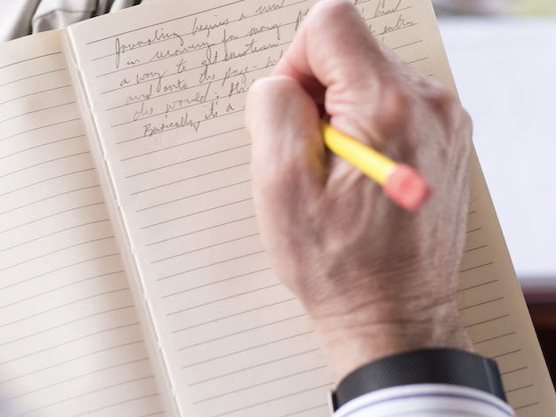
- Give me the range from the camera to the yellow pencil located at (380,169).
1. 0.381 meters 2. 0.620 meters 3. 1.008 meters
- 1
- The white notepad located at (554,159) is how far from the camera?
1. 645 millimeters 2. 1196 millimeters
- 1
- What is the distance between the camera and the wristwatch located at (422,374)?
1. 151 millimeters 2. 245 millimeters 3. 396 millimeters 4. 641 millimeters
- 3
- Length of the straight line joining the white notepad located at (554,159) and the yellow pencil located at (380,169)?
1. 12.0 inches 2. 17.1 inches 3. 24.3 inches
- 1
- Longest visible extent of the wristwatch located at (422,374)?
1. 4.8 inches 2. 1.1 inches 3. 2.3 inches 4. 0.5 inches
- 3
